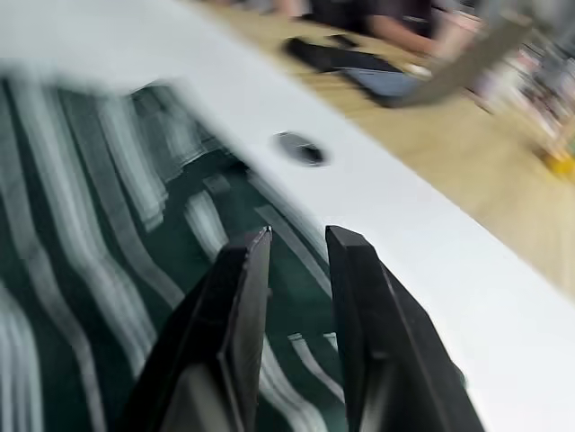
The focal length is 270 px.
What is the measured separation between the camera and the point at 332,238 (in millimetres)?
86

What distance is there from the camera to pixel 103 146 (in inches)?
7.48

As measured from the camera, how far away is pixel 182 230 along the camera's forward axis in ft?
0.549

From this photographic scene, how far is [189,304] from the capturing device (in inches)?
2.43

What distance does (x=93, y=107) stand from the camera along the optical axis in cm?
21.3

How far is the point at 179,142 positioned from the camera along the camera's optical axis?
221mm

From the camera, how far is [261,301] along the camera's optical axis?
0.083 m

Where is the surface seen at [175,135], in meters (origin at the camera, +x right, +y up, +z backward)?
(-0.095, 0.077, -0.226)

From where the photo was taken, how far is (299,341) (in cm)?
14.5

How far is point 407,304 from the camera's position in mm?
62

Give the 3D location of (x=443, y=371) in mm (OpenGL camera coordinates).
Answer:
(29, -27, -52)
